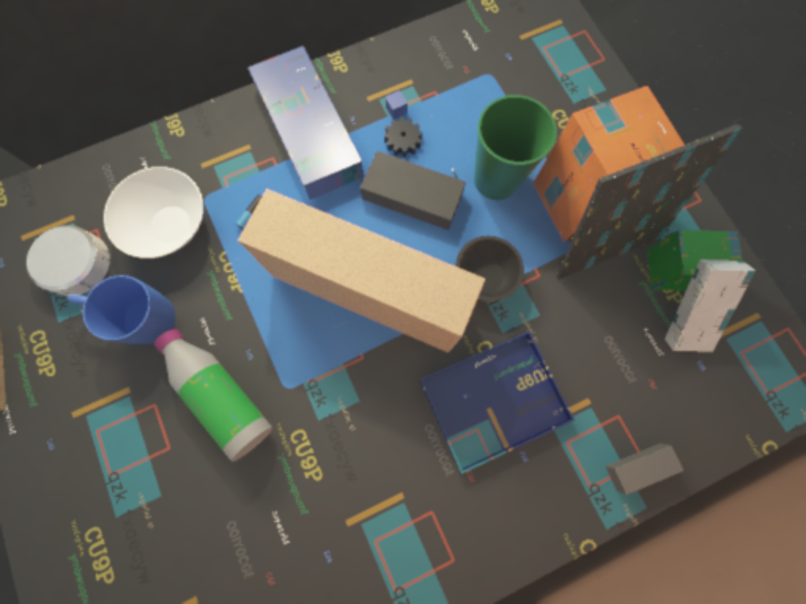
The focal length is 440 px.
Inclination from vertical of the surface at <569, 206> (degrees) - 0°
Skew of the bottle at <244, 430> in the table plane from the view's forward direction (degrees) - 43°
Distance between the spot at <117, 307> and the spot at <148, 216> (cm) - 12.8 centimeters
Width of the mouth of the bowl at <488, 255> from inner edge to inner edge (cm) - 7.4 centimeters
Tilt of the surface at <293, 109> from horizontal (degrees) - 0°
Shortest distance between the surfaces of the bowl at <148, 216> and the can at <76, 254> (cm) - 2.8 centimeters
